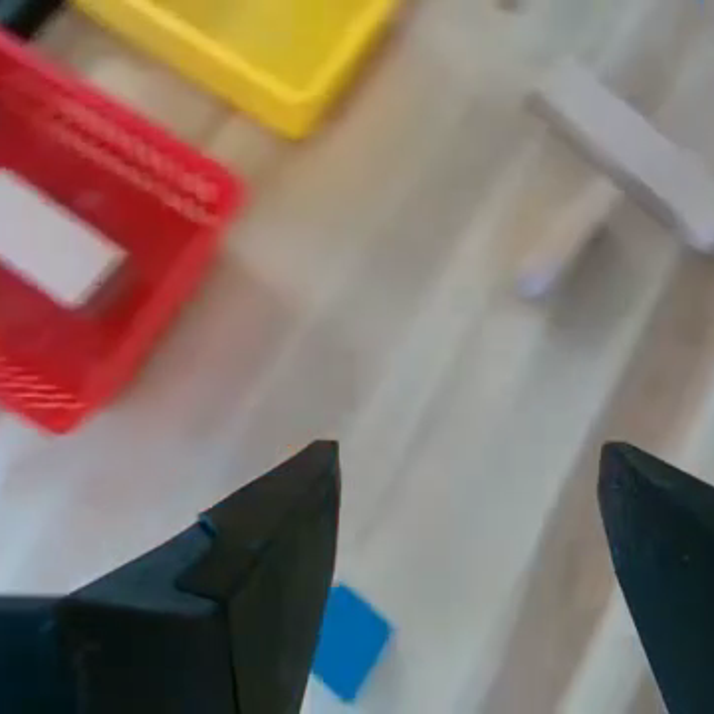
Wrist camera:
When the pale wood block at x=659, y=171 is moved to the blue block at x=354, y=625, does it go right or left in the photo? Format: JSON

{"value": "left"}

In this photo, which way must the pale wood block at x=659, y=171 travel vertically to reach the blue block at x=354, y=625: up or down? Format: JSON

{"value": "down"}

